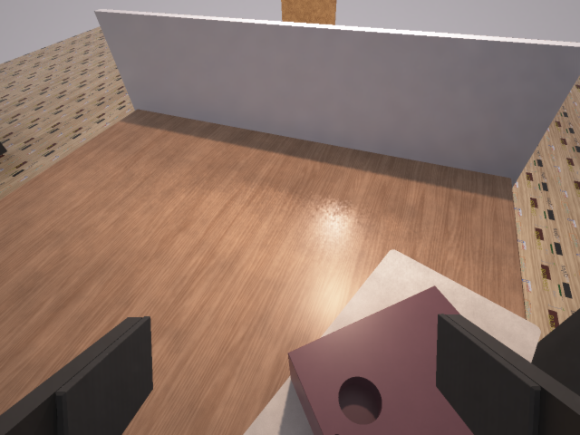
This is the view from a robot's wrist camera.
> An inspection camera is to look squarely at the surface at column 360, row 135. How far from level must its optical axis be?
0 degrees
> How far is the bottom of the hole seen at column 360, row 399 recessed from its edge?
1.0 inches
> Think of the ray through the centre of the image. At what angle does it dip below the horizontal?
45 degrees
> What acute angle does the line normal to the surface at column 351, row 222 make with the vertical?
0 degrees
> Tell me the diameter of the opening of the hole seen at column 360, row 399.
1.6 inches
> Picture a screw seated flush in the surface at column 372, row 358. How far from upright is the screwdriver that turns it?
0 degrees
